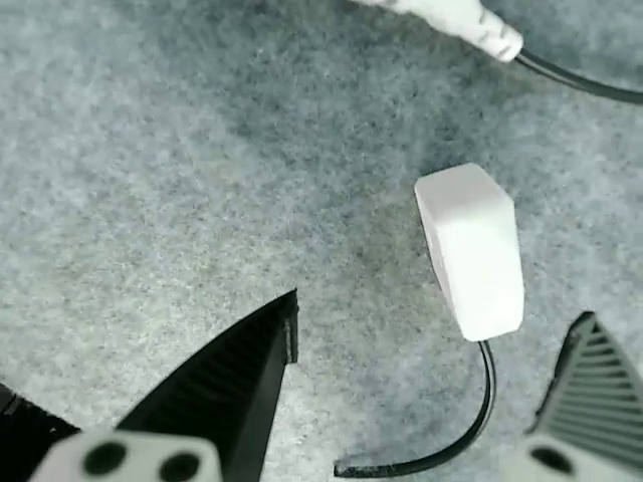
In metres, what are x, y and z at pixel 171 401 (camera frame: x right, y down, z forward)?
(-0.029, 0.030, 0.087)

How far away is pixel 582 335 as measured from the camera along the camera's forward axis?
3.98 inches

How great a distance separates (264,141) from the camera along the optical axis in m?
0.13

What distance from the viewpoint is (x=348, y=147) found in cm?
13.4

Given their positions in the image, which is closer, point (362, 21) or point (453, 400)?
point (362, 21)

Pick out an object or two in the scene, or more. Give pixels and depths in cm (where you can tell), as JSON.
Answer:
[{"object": "white block", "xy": [471, 252], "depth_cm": 11.6}, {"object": "black cord", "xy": [491, 386]}]

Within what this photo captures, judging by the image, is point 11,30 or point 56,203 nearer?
point 11,30

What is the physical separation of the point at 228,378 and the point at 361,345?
0.08m

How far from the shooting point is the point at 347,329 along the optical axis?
0.547 feet

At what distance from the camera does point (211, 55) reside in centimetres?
12.1

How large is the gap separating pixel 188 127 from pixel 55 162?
0.04 meters

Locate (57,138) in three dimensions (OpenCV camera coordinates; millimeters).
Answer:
(-76, -30, 131)

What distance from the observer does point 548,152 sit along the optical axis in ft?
0.44

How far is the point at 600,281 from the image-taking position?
0.520 feet

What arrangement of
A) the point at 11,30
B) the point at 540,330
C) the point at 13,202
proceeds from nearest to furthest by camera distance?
1. the point at 11,30
2. the point at 13,202
3. the point at 540,330

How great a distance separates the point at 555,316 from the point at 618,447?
98mm

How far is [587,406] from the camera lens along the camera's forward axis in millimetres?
83

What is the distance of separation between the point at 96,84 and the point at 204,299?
0.07 meters
